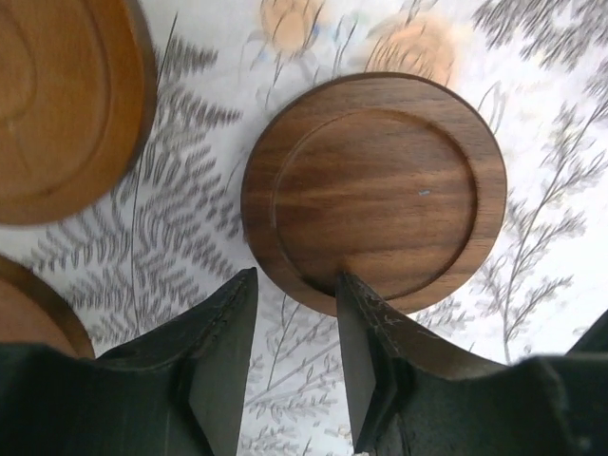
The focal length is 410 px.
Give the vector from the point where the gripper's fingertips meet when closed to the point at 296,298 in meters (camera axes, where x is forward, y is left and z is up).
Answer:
(0.007, -0.001, -0.007)

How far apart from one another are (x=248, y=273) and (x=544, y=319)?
12.0cm

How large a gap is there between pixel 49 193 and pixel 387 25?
0.12 meters

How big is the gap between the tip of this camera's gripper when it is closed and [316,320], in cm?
2.7

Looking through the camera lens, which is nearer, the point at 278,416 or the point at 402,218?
the point at 402,218

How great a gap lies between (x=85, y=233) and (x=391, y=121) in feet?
0.40

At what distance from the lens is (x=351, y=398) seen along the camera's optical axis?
11.3 cm

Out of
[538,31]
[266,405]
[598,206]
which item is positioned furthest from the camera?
[266,405]

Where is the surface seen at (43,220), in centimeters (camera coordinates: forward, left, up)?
(14.2, 9.2, 0.3)

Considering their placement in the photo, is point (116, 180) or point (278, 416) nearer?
point (116, 180)

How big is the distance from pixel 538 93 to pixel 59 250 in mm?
180

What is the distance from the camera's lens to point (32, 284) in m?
0.16

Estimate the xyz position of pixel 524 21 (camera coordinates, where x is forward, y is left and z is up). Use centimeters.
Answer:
(12.0, -6.5, 6.1)

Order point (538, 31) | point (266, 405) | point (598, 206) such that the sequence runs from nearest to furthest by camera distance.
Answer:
point (538, 31)
point (598, 206)
point (266, 405)

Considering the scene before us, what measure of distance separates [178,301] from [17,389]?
0.460 feet

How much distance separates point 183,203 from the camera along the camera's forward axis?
0.15m

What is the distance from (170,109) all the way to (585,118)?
135 millimetres

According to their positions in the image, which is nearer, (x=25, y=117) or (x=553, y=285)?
(x=25, y=117)

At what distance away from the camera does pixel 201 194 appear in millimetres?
147

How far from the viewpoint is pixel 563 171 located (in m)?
0.14

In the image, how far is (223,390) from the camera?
81mm

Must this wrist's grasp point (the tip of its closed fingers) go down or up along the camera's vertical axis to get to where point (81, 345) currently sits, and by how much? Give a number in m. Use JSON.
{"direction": "down", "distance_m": 0.030}

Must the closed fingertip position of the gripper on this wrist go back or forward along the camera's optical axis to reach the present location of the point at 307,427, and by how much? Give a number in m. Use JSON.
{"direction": "forward", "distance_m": 0.045}

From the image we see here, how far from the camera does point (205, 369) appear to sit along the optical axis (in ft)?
0.22

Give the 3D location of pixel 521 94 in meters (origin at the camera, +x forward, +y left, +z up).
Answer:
(0.129, -0.068, 0.042)

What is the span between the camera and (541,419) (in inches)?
1.34

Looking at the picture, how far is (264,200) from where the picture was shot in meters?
0.14
